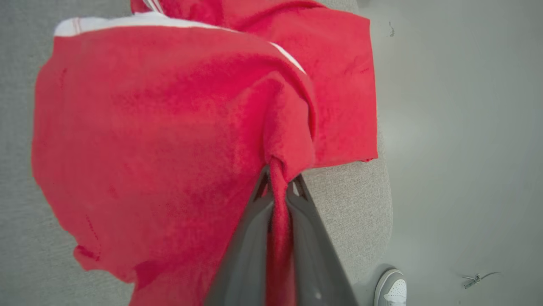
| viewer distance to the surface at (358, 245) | 0.21 m. |
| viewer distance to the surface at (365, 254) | 0.22 m. |
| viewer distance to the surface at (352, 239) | 0.21 m. |
